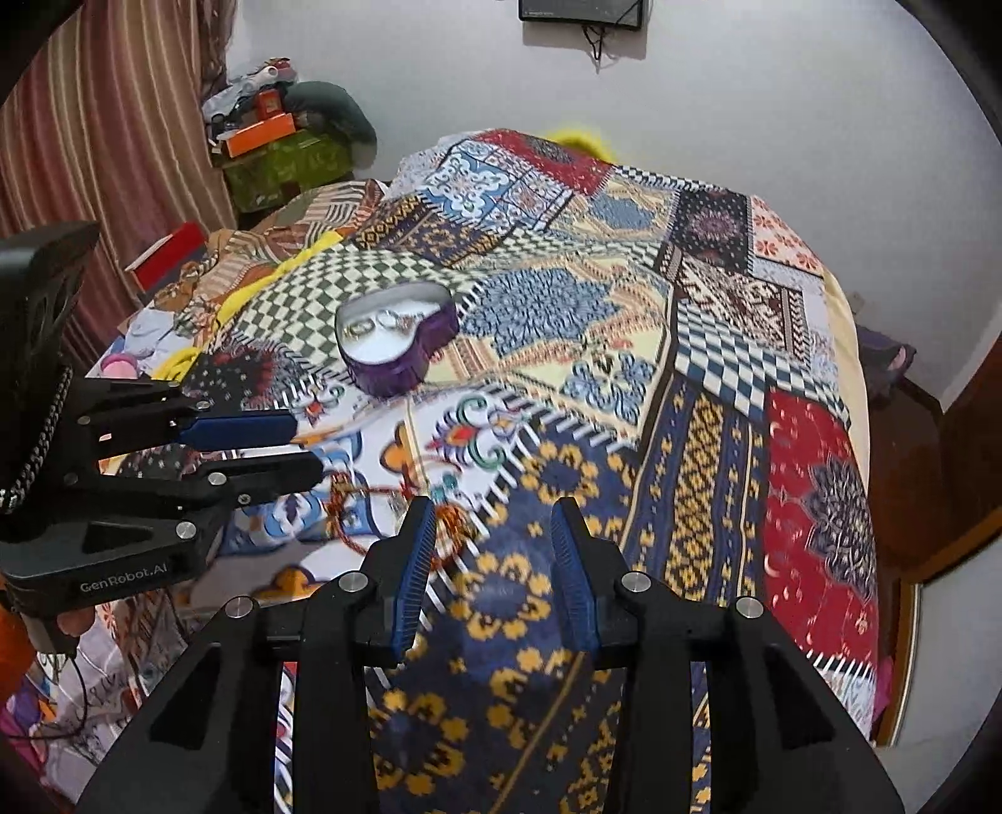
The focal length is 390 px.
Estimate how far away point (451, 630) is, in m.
0.14
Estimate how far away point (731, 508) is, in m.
0.19
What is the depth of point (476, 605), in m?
0.15
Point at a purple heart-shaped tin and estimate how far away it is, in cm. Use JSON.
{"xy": [387, 360], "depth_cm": 25.6}
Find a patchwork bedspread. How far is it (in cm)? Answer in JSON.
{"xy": [642, 354], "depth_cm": 24.3}
